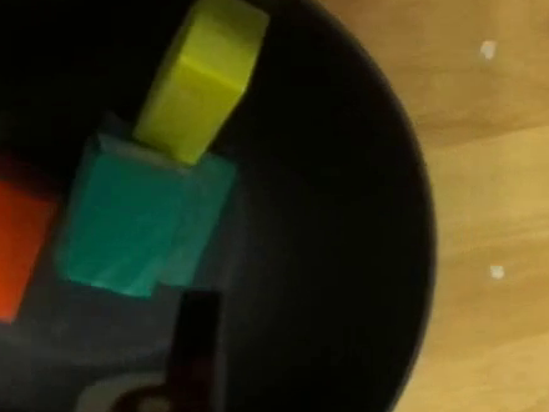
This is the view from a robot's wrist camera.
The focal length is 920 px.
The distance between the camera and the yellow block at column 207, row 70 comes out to 21.9 centimetres.
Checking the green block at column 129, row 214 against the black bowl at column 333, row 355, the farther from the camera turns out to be the black bowl.
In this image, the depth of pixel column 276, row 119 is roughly 26.7 centimetres.
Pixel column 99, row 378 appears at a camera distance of 29.2 centimetres.
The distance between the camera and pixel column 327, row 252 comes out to 27.5 centimetres.
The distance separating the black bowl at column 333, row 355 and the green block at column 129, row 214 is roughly 8.3 centimetres.
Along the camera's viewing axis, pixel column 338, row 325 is 27.0 centimetres out.
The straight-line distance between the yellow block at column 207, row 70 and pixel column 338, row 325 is 9.2 centimetres.
